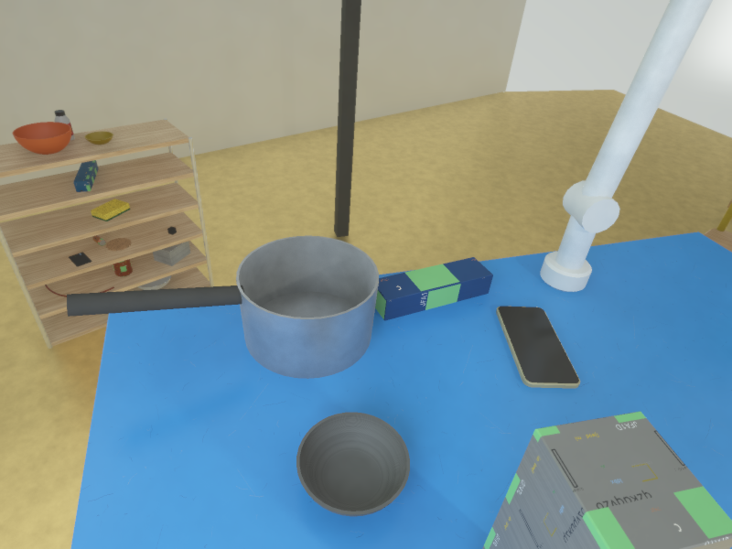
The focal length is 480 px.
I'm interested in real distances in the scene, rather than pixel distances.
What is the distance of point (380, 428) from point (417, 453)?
0.161 feet

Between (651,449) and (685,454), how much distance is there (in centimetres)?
34.0

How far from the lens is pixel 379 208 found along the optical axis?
9.600 feet

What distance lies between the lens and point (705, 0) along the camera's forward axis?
527mm

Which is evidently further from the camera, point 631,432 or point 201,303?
point 201,303

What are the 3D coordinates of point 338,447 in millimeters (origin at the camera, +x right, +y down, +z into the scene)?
(-28, 176, 489)

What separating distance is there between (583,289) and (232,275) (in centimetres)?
180.6

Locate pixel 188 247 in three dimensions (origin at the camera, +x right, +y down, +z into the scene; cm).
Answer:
(-78.1, -11.8, 211.0)

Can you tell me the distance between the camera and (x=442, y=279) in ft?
2.253

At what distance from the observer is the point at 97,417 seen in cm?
50.6

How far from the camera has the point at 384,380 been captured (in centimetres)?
57.5

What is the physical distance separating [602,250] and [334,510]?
26.64 inches

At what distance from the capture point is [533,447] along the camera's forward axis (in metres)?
0.267

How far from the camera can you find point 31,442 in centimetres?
150.9

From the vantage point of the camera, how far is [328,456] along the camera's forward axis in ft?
1.578

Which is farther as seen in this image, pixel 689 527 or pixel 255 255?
pixel 255 255

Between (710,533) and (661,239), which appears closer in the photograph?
(710,533)

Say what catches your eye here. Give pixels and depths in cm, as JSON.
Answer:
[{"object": "box", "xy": [431, 287], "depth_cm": 66.9}, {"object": "phone", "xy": [536, 348], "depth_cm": 62.6}, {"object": "pot", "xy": [281, 289], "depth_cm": 67.8}, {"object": "bowl", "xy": [353, 464], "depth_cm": 47.8}]
